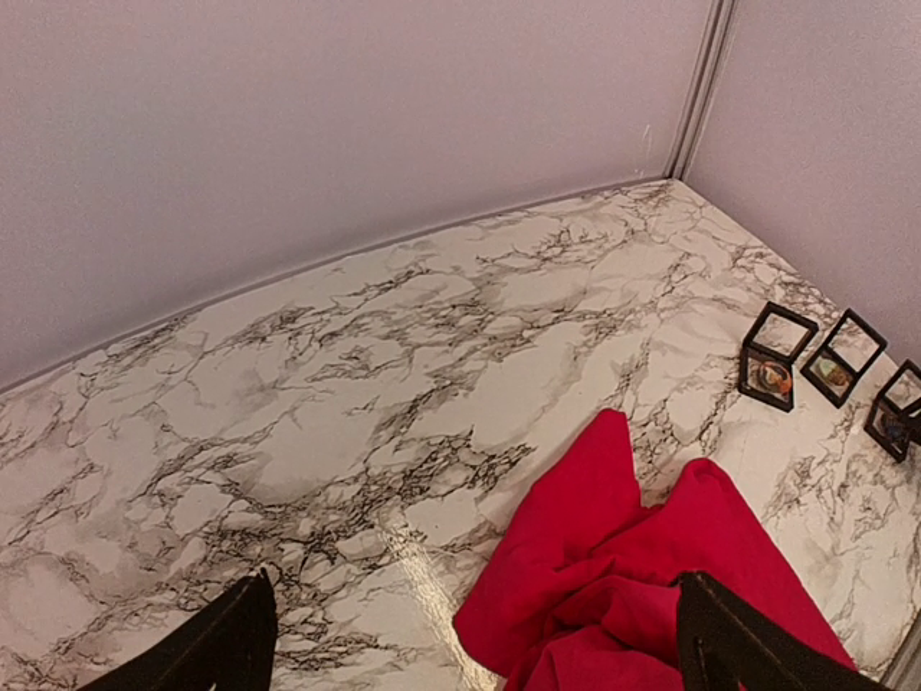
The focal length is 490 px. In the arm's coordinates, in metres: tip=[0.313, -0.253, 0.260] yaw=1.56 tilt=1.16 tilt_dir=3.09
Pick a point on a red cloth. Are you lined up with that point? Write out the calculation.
Red cloth: at (570, 611)
Where the gripper would land if it went straight down: (443, 679)
Offset right in the picture ≈ 0.084 m
Offset up in the picture ≈ 0.043 m
Picture right, in the arm's axes = (cos(yaw), sin(yaw)) = (cos(1.56), sin(1.56)) = (0.011, 1.000)
Picture up, in the arm's axes = (-sin(yaw), cos(yaw)) = (-1.000, 0.011)
Move = offset right · picture right + offset up · picture up = 0.084 · (0.011, 1.000) + 0.043 · (-1.000, 0.011) = (-0.042, 0.084) m
New position = tip + move = (0.313, -0.253) + (-0.042, 0.084) = (0.271, -0.169) m
Distance to move = √((-0.042)² + 0.084²) = 0.094 m
Lined up (within 0.02 m)? 0.094 ≥ 0.02, so no
